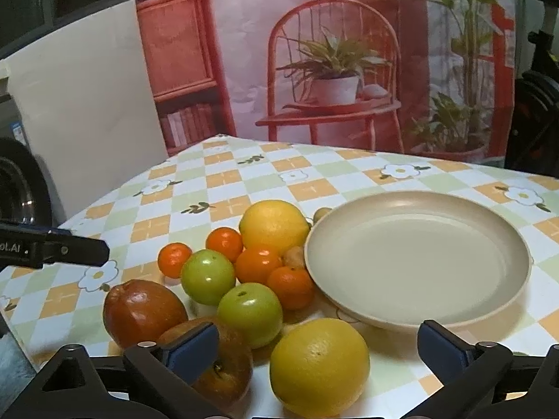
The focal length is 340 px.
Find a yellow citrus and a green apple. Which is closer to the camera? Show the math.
Yellow citrus: at (319, 363), depth ≈ 16.5 cm
Green apple: at (207, 272), depth ≈ 25.9 cm
Comparison: 16.5 < 25.9
Answer: yellow citrus
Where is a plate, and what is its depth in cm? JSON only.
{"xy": [398, 260], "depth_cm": 29.9}
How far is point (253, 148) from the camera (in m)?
0.62
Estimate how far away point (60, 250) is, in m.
0.17
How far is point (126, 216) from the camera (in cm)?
44.3
